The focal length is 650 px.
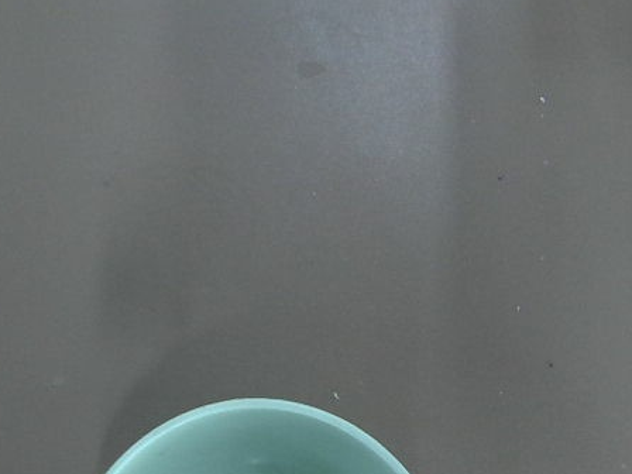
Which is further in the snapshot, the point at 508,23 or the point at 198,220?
the point at 508,23

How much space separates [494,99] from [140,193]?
0.17 m

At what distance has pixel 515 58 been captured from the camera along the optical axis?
12.56 inches

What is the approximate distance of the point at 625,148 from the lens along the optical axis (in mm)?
311

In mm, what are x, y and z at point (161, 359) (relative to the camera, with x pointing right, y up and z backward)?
(-69, -55, -289)

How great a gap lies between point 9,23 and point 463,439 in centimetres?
29.4

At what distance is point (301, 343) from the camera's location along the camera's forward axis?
11.47 inches

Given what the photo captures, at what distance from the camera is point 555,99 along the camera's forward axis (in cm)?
31.5

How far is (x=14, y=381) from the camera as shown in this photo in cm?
28.5

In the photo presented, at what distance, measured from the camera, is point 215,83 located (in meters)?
0.32

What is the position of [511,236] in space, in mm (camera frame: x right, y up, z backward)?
(88, 0, -302)

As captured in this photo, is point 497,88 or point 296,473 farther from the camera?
point 497,88

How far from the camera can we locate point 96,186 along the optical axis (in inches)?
11.96

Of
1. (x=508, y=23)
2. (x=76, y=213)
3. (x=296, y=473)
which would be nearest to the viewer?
(x=296, y=473)

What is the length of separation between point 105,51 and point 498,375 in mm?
241

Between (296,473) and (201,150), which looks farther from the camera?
(201,150)

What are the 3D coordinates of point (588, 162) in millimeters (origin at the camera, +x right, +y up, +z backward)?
(125, 34, -309)

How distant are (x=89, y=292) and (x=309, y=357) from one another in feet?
0.34

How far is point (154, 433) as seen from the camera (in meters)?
0.23

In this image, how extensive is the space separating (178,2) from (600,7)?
0.21 meters

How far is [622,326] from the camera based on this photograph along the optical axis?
0.966 feet

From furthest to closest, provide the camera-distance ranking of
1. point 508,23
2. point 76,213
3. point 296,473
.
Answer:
point 508,23 > point 76,213 > point 296,473

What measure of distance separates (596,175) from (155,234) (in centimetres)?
20.5
